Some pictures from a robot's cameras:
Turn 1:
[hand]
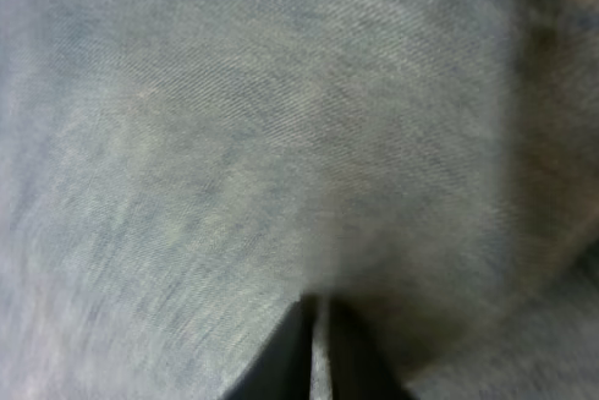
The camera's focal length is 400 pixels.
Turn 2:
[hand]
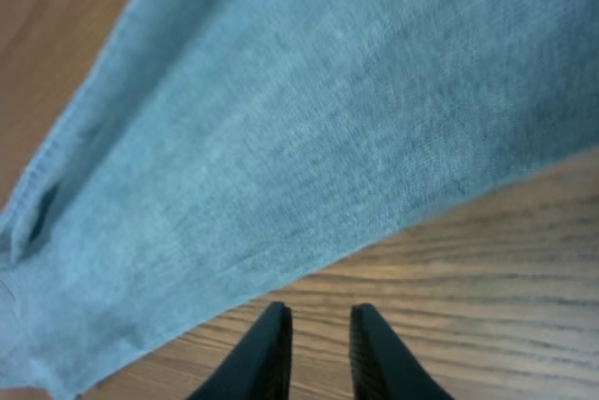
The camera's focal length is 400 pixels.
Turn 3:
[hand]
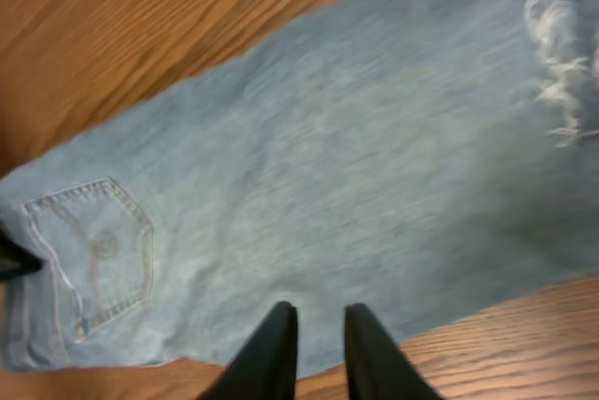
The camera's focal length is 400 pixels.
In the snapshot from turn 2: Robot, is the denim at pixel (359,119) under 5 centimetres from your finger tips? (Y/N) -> N
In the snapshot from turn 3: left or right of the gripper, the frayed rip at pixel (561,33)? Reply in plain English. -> Looks like right.
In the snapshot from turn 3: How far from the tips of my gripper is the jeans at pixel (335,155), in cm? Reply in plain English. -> roughly 17.6 centimetres
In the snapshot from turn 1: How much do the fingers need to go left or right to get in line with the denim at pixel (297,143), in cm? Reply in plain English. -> 0.4 centimetres to the left, approximately.
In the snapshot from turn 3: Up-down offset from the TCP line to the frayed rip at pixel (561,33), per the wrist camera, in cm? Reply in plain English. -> Just 5.5 centimetres up.
